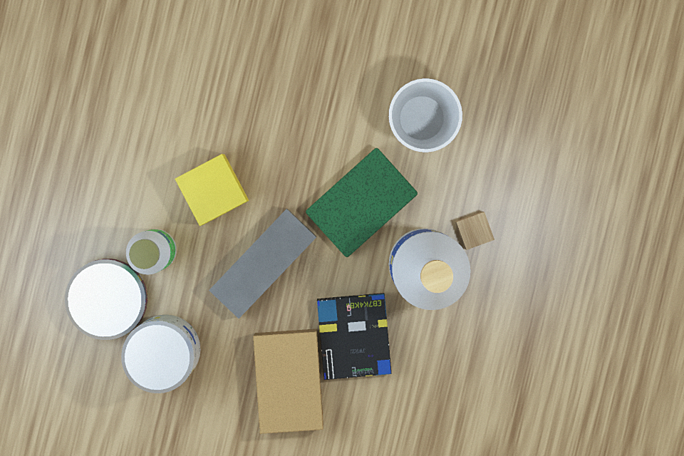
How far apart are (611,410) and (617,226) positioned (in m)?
0.197

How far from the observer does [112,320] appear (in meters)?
2.242

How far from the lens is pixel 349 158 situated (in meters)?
2.274

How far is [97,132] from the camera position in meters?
2.273

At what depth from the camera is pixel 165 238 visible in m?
2.197

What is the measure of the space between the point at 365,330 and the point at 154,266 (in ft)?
0.794

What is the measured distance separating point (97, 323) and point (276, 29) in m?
0.365

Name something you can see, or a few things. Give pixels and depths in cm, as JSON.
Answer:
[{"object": "box", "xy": [354, 336], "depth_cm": 224.9}, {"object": "cup", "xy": [425, 115], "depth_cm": 226.9}]

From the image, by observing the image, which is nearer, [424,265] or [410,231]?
[424,265]

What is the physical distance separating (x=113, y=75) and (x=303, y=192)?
0.238 meters

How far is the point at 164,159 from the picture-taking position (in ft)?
7.459

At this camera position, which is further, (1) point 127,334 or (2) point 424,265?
(1) point 127,334

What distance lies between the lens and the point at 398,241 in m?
2.243

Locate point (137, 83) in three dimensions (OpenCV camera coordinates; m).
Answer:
(-0.217, -0.154, 2.272)

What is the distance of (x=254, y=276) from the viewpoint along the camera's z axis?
2239 millimetres

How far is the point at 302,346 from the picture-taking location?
223.2cm

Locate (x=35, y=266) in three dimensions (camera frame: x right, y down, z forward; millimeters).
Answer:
(-327, 41, 2276)
